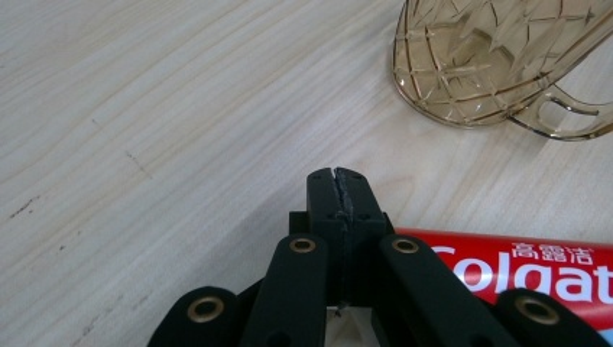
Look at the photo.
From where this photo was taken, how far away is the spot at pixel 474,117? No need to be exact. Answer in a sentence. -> The range from the camera to the spot at pixel 474,117 is 14 centimetres.
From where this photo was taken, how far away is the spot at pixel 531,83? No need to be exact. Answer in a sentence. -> The range from the camera to the spot at pixel 531,83 is 12 centimetres.
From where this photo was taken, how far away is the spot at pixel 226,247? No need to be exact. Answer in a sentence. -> The range from the camera to the spot at pixel 226,247 is 12 centimetres.
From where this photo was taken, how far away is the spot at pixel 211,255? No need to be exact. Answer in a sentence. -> The range from the camera to the spot at pixel 211,255 is 12 centimetres.
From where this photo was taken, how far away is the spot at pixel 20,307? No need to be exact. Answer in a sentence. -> The range from the camera to the spot at pixel 20,307 is 11 centimetres.
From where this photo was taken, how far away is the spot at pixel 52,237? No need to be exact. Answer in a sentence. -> The range from the camera to the spot at pixel 52,237 is 12 centimetres.
